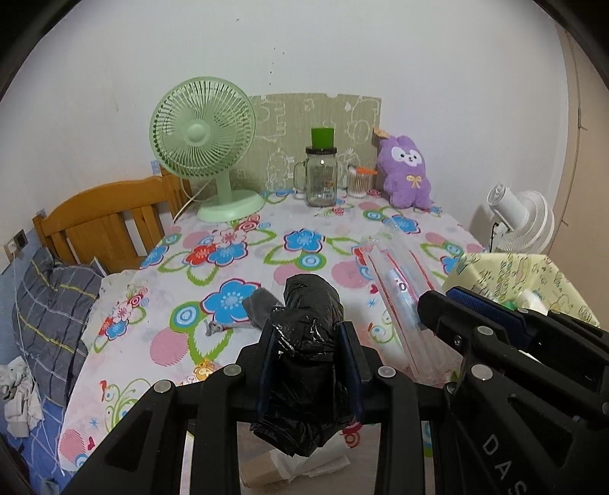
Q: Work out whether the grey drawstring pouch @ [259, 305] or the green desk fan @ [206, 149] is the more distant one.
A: the green desk fan
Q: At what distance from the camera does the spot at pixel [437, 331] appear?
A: 9.3 centimeters
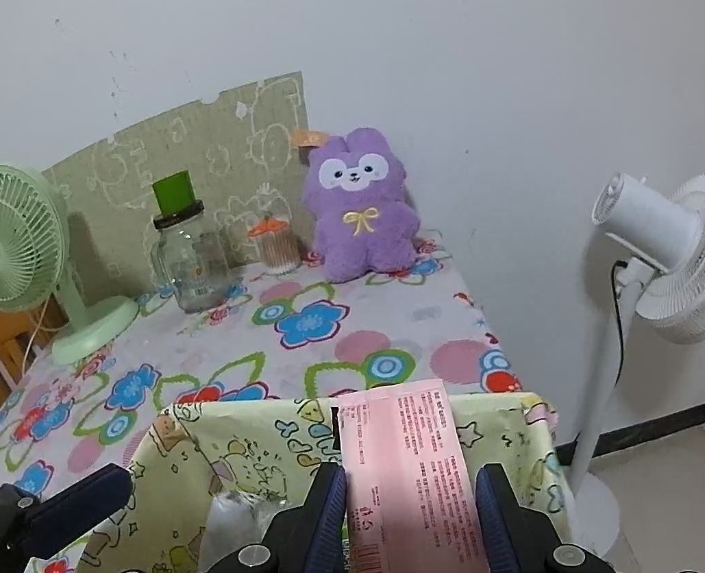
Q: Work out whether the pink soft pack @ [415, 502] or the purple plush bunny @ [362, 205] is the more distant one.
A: the purple plush bunny
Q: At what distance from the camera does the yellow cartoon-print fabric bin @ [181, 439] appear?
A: 20.4 centimeters
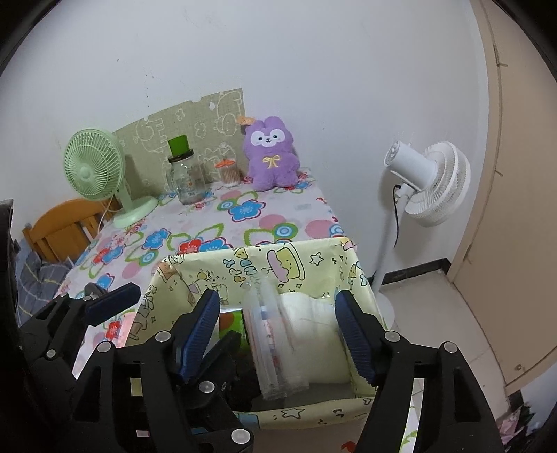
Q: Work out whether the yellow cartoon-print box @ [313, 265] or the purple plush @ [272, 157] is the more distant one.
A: the purple plush
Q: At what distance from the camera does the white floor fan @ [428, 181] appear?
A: 49.5 centimeters
